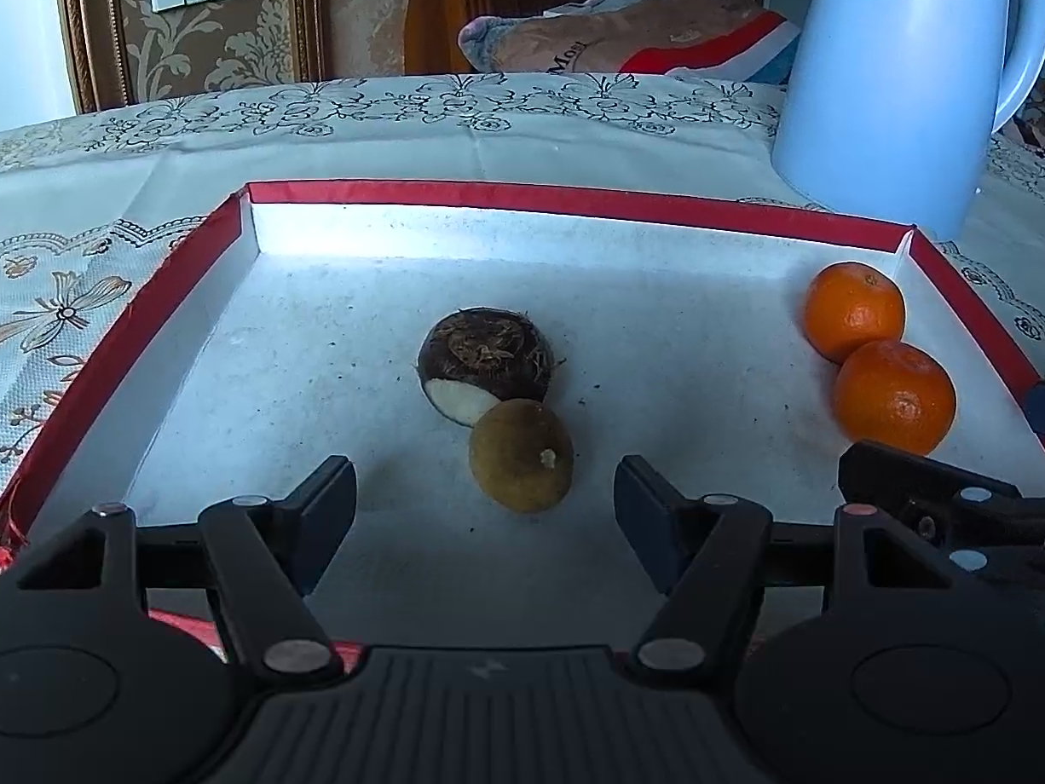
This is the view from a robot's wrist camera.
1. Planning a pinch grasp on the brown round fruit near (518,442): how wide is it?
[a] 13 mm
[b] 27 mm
b
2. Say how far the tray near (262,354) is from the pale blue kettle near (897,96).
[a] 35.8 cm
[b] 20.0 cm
a
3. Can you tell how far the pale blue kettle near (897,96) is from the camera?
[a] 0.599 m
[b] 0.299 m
b
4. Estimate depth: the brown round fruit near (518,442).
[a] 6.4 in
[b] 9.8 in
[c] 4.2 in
a
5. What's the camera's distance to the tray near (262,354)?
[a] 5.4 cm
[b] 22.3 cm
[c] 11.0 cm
b
